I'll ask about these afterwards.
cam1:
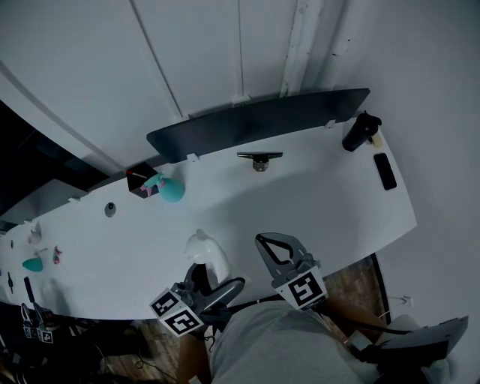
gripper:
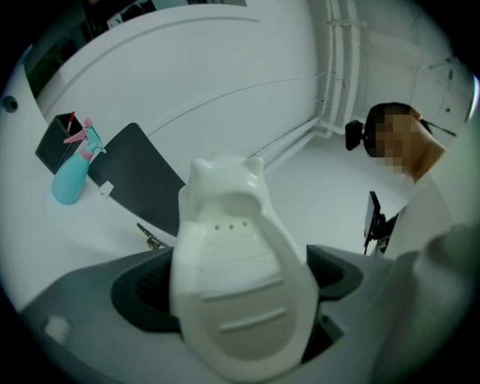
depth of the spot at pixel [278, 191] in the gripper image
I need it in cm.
111.5 centimeters.
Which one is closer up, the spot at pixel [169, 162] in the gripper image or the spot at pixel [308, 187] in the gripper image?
The spot at pixel [169, 162] in the gripper image.
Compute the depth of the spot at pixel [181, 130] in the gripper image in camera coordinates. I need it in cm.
50.7 centimeters.
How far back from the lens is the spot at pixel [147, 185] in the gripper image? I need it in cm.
32.5 centimeters.
